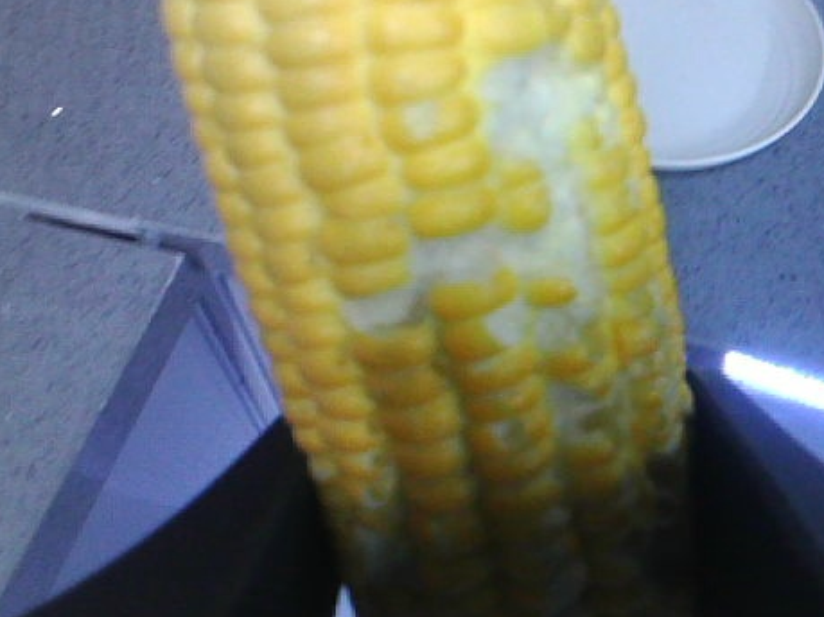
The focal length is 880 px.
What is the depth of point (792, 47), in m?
0.535
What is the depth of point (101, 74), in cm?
52.4
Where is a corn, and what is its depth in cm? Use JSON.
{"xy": [394, 27], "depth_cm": 7.5}
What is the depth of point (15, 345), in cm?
43.0
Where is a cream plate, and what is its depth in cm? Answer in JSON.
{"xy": [724, 36], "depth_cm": 55.3}
